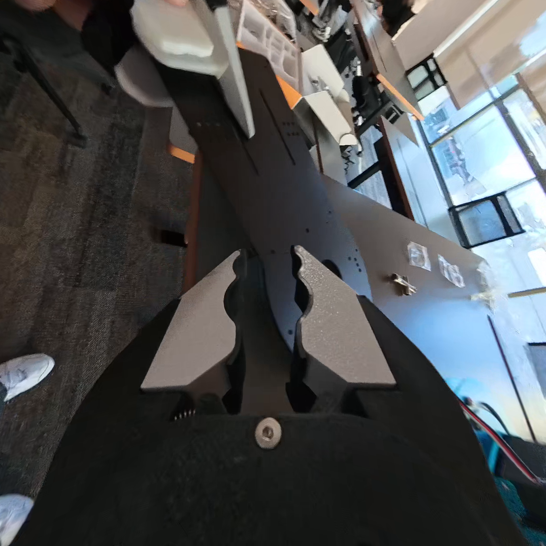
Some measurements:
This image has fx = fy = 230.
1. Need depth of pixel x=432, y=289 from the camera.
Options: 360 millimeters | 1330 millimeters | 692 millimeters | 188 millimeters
360 millimeters
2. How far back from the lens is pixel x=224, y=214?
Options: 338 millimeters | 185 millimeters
185 millimeters
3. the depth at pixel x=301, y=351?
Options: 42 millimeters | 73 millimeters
73 millimeters
